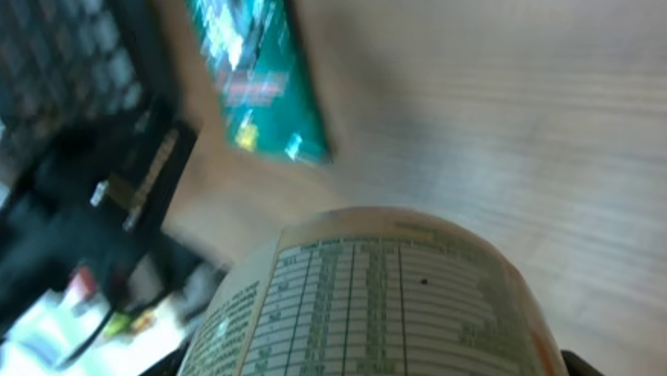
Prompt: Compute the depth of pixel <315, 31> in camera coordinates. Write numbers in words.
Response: thirty-two centimetres

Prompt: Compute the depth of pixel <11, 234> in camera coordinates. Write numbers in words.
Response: twenty-eight centimetres

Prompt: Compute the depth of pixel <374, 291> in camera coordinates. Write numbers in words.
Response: seven centimetres

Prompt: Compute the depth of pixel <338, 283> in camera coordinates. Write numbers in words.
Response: eight centimetres

